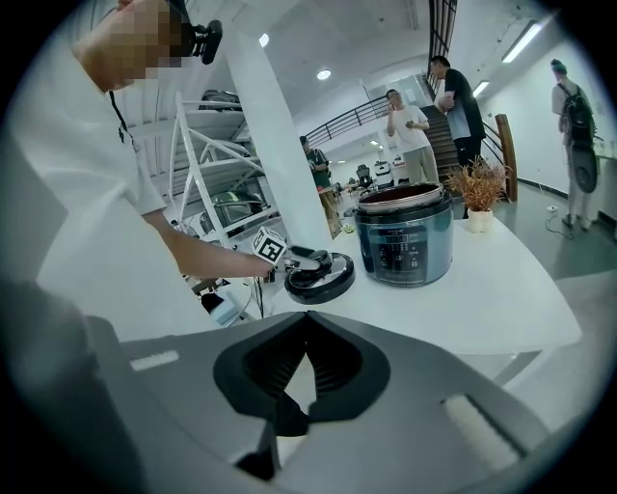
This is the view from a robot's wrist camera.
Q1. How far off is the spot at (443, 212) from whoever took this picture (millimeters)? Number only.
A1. 215

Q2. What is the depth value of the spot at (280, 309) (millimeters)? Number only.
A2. 430

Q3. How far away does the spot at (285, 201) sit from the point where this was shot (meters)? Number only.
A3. 0.985

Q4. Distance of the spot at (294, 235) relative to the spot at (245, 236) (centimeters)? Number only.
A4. 36.7

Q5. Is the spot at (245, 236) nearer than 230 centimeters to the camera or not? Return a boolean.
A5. true

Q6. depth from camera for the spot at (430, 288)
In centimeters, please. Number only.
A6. 28.2

